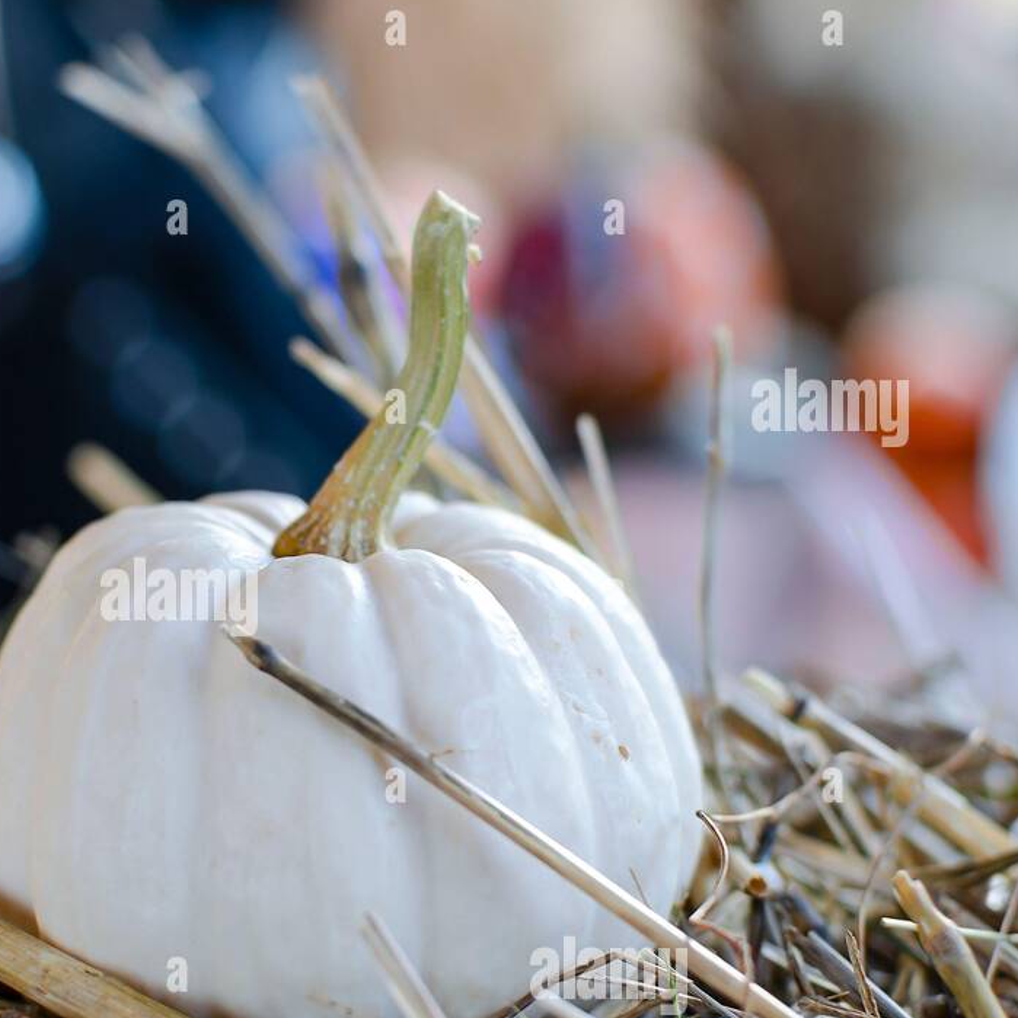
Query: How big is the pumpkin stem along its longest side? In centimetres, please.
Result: 4.6cm
